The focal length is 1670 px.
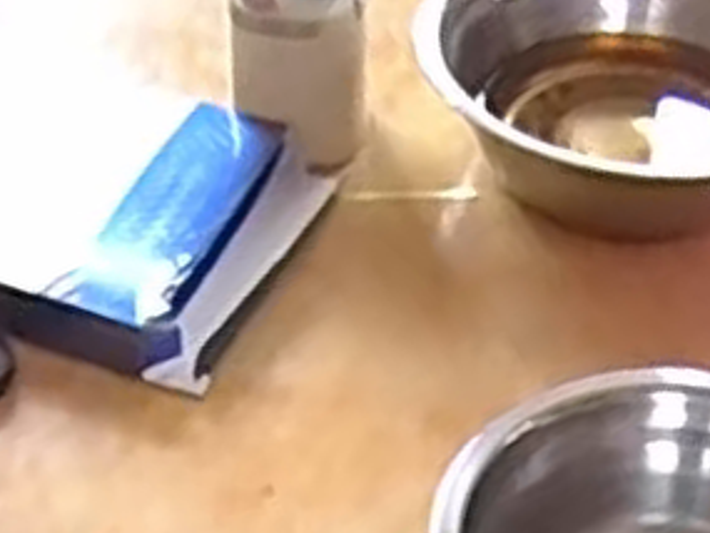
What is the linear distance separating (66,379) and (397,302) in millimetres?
119

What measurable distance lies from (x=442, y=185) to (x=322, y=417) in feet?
0.482

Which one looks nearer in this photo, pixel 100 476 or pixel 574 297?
pixel 100 476

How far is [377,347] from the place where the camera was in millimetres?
580

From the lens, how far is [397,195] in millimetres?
660

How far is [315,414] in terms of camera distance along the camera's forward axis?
56.0cm

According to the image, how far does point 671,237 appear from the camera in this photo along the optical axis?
63.1 cm

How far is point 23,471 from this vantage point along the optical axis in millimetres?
542

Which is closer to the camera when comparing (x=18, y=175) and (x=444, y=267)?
(x=444, y=267)

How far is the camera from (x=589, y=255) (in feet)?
2.060

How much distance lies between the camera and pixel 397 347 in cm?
57.9

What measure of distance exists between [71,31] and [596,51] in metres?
0.246

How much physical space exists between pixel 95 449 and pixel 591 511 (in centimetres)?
17.1

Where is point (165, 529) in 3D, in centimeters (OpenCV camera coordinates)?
(-5.9, 8.2, 52.5)

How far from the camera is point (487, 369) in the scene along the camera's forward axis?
1.887ft

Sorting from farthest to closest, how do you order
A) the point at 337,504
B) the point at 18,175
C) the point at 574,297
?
the point at 18,175, the point at 574,297, the point at 337,504

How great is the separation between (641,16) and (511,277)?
0.427ft

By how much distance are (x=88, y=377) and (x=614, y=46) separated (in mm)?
259

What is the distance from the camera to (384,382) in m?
0.568

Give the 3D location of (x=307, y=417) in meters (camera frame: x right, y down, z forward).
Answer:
(-0.016, 0.050, 0.560)

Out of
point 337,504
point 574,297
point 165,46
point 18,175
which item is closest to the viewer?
point 337,504

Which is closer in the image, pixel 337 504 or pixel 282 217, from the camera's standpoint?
pixel 337 504

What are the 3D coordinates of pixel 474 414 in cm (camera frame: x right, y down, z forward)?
(4.0, 4.9, 55.9)
